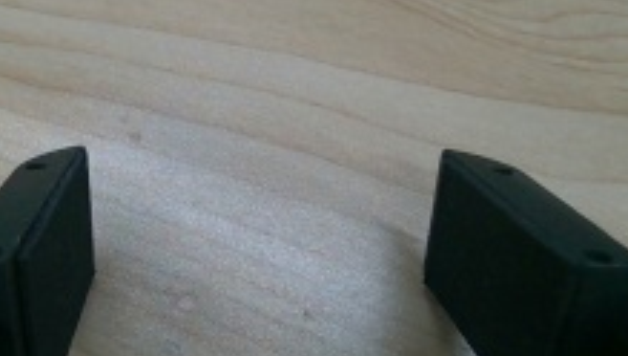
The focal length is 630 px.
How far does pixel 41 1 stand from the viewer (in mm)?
127

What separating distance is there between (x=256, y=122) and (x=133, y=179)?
26mm

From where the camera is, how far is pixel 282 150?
4.61 inches

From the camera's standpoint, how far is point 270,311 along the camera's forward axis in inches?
4.02

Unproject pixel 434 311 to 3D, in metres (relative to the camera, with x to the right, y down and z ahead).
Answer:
(0.019, 0.022, 0.107)

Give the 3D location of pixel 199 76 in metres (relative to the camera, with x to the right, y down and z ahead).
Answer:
(-0.023, -0.020, 0.123)

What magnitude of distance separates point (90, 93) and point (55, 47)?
14mm

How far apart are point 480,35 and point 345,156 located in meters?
0.043

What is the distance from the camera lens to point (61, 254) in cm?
7.3

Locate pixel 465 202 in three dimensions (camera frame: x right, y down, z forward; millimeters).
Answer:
(20, 3, 86)

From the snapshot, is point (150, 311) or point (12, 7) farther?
point (12, 7)

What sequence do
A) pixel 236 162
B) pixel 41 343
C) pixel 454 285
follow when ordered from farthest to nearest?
pixel 236 162 > pixel 454 285 > pixel 41 343

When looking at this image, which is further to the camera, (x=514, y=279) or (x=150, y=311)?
(x=150, y=311)

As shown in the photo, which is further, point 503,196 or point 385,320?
point 385,320

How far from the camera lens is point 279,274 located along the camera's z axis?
0.105 metres

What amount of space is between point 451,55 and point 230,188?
5.5cm

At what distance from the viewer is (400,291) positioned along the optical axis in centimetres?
10.7

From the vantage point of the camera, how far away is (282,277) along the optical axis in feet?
0.345

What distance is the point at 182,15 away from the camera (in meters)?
0.130

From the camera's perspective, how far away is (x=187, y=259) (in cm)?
10.4

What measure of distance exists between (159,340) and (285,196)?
33mm

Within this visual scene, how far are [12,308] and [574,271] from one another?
0.058 m

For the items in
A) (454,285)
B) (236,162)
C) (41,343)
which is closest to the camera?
(41,343)
